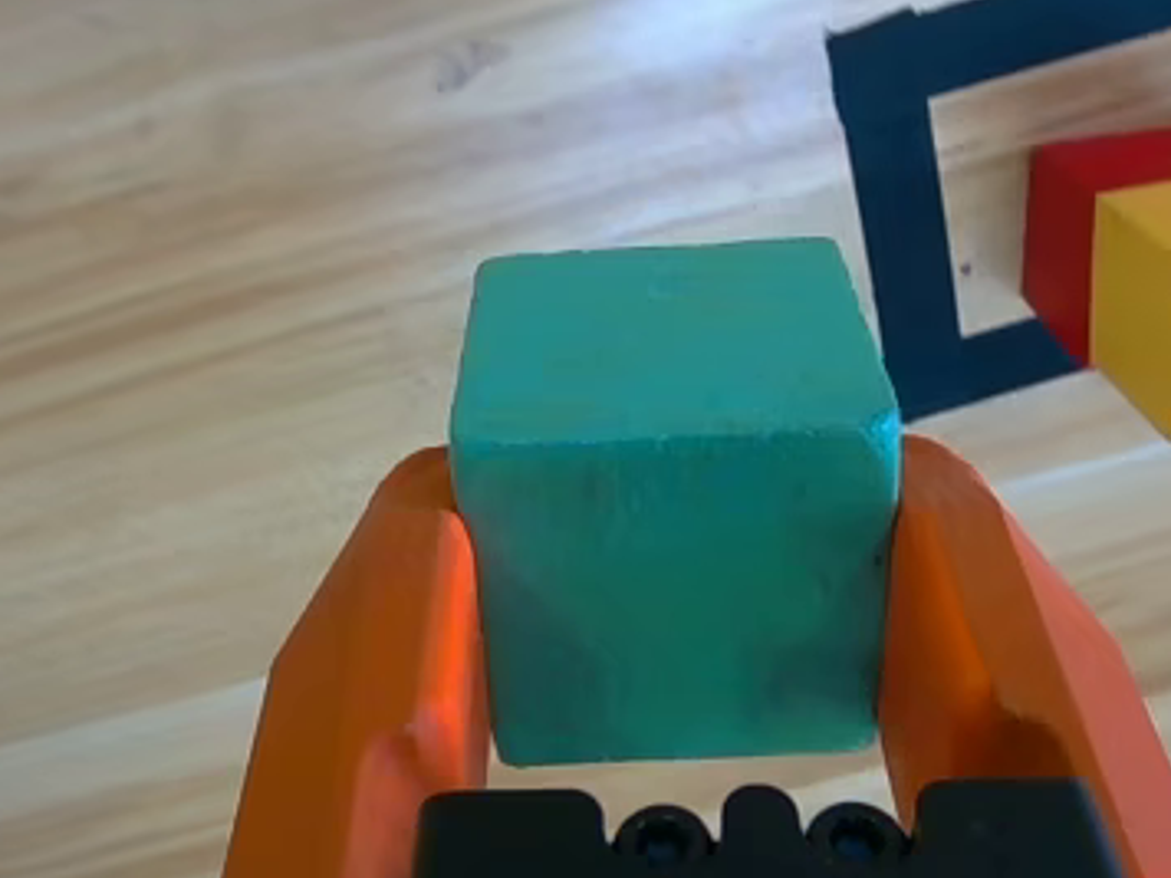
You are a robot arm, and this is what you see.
Carrying the black tape square located at (899, 175) to the green cube located at (675, 485) means a horizontal move to the left in the frame.
The direction the red cube located at (1060, 238) must move sideways to be horizontally centred in the image is left.
Pushing the green cube located at (675, 485) to the black tape square located at (899, 175) moves it, in depth from the camera, farther
toward the red cube located at (1060, 238), the camera-relative depth direction for the green cube located at (675, 485): farther
